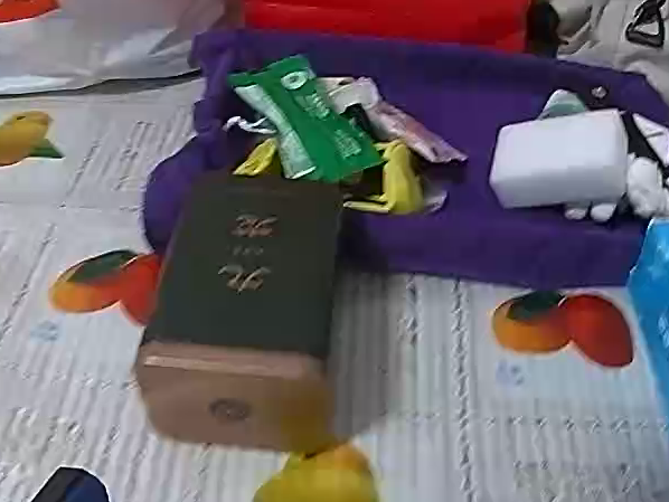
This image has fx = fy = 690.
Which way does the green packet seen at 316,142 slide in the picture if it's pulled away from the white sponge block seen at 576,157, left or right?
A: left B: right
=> A
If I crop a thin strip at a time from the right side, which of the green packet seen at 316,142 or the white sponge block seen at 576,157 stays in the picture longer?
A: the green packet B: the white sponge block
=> A
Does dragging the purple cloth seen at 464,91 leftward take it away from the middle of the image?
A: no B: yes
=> A
